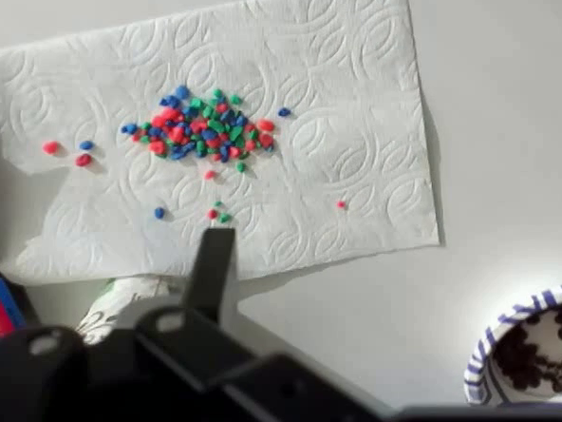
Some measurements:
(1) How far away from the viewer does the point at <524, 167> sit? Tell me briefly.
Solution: 43.7 centimetres.
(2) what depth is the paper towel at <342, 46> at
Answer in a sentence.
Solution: It's 40.2 centimetres away.
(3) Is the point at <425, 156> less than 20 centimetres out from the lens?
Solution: Nope
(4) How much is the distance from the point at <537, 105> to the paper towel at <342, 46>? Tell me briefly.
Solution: Close to 12.4 centimetres.
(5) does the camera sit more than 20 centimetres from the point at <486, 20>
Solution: Yep
